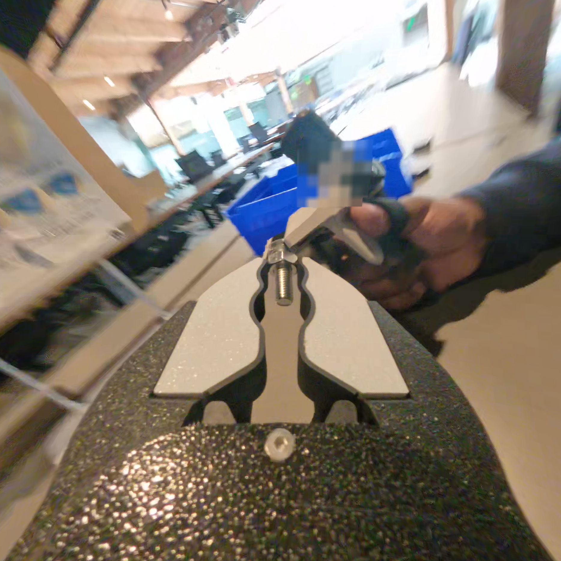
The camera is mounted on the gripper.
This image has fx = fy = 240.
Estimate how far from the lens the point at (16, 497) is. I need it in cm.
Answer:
About 25.0 cm.
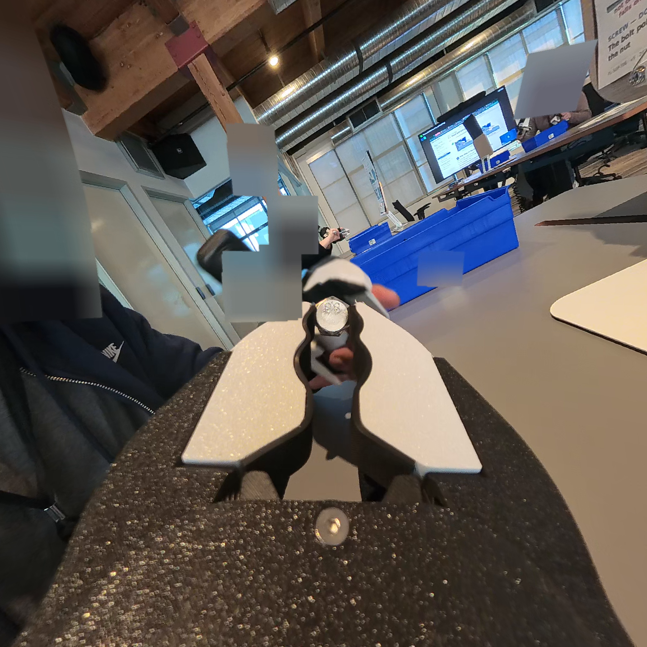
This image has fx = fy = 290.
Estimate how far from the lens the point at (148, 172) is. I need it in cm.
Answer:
About 343.7 cm.
